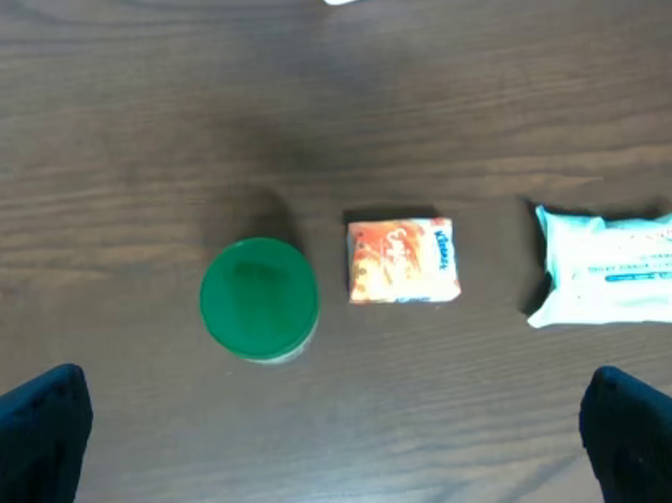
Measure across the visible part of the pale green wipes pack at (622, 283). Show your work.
Actual size ≈ 7.0 cm
Endpoints: (622, 220), (622, 321)
Size in pixels = 321 - 220 = 101 px
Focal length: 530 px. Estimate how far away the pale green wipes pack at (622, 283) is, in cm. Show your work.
Distance = focal length × actual size / size in pixels = 530 × 7.0 / 101 = 36.7 cm
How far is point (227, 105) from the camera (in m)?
0.417
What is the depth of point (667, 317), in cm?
36.0
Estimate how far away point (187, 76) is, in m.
0.424
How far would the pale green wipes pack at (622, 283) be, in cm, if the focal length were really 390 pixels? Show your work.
Distance = focal length × actual size / size in pixels = 390 × 7.0 / 101 = 27.0 cm
